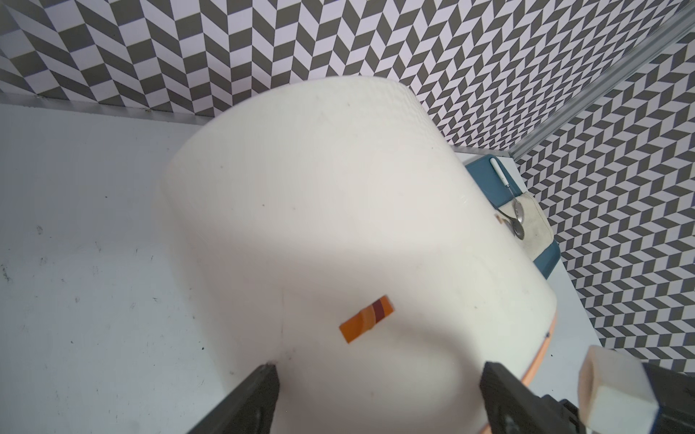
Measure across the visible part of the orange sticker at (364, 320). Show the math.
Physical span ≈ 2.3 cm
Edge pixels: (342, 335), (390, 303)
Span in pixels = √((390 - 342)² + (335 - 303)²) = 58 px
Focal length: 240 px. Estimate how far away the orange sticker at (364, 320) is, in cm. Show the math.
Depth = focal length · physical span / span in pixels = 240 · 2.3 / 58 = 9.5 cm
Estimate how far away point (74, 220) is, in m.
0.256
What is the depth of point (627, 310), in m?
0.583
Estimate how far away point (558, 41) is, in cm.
43.6
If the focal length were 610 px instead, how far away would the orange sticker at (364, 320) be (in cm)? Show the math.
Depth = focal length · physical span / span in pixels = 610 · 2.3 / 58 = 24.2 cm
